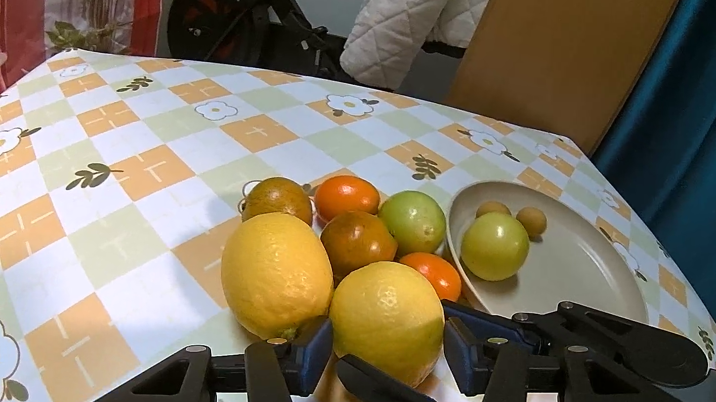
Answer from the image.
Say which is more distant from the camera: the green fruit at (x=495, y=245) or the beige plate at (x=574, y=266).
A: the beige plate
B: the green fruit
A: the beige plate
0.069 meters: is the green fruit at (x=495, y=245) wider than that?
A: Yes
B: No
B: No
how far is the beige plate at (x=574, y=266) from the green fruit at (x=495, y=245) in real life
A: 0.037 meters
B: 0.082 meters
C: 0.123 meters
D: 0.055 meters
C: 0.123 meters
